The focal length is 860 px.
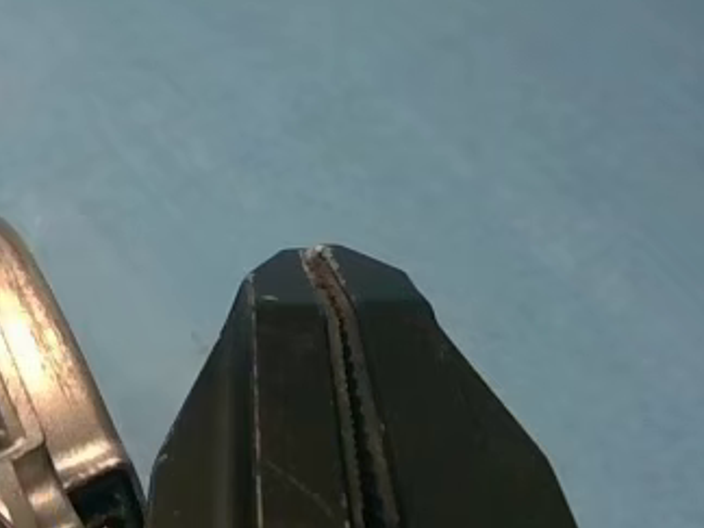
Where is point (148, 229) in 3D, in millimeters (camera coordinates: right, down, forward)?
(-59, -10, 245)

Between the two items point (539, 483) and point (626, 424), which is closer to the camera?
point (539, 483)

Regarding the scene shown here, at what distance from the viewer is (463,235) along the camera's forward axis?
0.27 m

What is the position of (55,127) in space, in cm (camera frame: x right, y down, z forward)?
(-9.5, -4.4, 26.3)

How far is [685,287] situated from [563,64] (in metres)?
0.10

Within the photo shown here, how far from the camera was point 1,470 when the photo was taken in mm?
91

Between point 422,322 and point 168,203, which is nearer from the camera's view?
point 422,322

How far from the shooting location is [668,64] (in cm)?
34.7

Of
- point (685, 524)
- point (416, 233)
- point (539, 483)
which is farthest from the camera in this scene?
point (416, 233)

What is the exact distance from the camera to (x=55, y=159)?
25.4 cm

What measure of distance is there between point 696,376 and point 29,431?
203 mm

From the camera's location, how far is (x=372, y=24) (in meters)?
0.33

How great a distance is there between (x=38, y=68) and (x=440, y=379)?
245 millimetres

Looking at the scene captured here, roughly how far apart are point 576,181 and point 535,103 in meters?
0.04

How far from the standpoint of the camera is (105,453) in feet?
0.32

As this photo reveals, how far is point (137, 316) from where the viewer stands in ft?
0.74

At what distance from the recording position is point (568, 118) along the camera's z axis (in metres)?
0.31

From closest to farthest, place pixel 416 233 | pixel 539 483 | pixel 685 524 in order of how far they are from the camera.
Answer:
1. pixel 539 483
2. pixel 685 524
3. pixel 416 233

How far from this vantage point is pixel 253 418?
7.0 centimetres

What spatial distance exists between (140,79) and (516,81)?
0.14 meters

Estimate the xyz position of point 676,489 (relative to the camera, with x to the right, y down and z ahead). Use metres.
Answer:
(0.078, 0.055, 0.230)

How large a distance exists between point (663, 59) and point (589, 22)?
32mm

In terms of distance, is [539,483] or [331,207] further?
[331,207]
